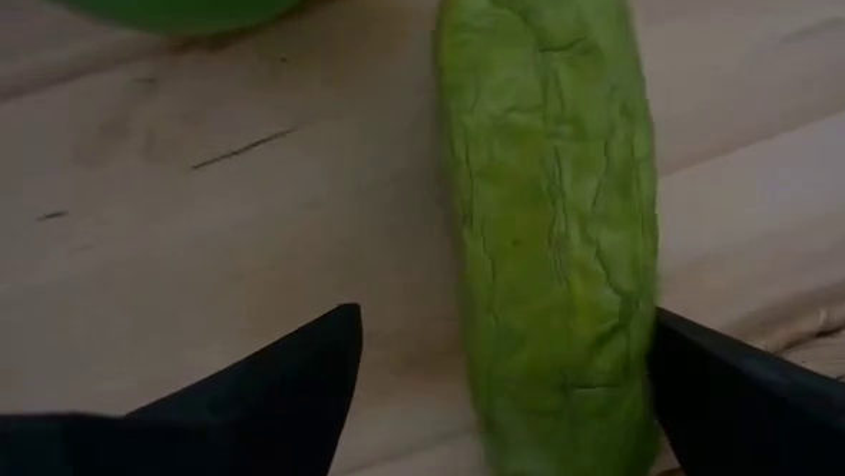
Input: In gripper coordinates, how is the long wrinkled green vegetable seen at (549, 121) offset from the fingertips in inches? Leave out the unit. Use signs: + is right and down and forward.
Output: [0.2, -1.9, -0.6]
